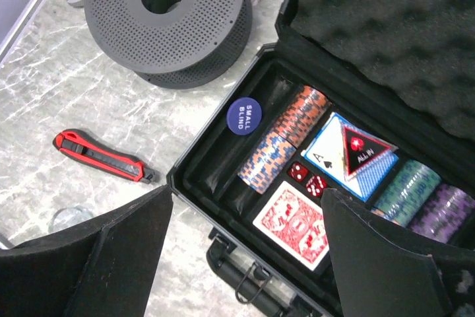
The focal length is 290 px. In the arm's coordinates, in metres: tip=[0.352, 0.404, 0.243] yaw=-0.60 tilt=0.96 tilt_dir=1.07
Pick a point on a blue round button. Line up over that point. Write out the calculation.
Blue round button: at (244, 110)
Where the gripper would land: (277, 186)
Offset right in the picture ≈ -0.038 m
Offset up in the picture ≈ 0.091 m
Picture right, in the arm's axes = (cos(yaw), sin(yaw)) = (cos(-0.60), sin(-0.60)) = (0.825, -0.565)
Picture up, in the arm's axes = (-sin(yaw), cos(yaw)) = (0.565, 0.825)
Move = offset right * picture right + offset up * picture up = -0.038 * (0.825, -0.565) + 0.091 * (0.565, 0.825) = (0.020, 0.097) m
New position = tip + move = (0.352, 0.404) + (0.020, 0.097) = (0.372, 0.501) m
Length of the move = sqrt(0.020^2 + 0.097^2) = 0.099 m
Lined up to begin with (within 0.02 m)? 0.099 >= 0.02, so no
